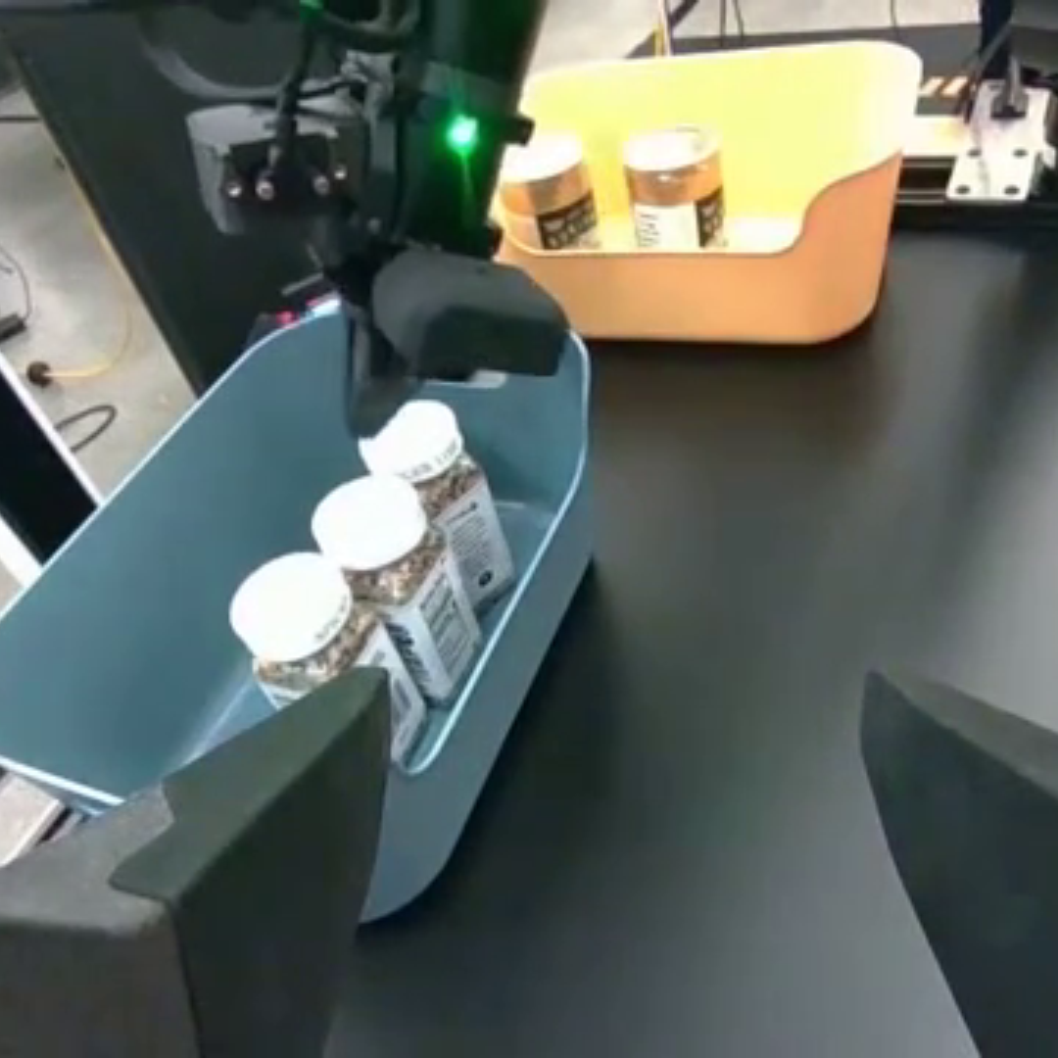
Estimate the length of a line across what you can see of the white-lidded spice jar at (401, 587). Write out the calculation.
Physical size ≈ 4.1 cm
Opposite edges: (373, 608), (450, 553)
Size in pixels = √((450 − 373)² + (608 − 553)²) = 95 px
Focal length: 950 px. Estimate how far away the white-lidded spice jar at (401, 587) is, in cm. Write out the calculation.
Depth = focal length × physical size ÷ size in pixels = 950 × 4.1 ÷ 95 = 41.0 cm
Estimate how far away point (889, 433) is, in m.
0.519
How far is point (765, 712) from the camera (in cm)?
41.4
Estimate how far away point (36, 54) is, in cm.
140.3
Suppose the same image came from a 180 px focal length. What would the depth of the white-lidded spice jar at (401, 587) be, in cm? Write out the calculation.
Depth = focal length × physical size ÷ size in pixels = 180 × 4.1 ÷ 95 = 7.8 cm
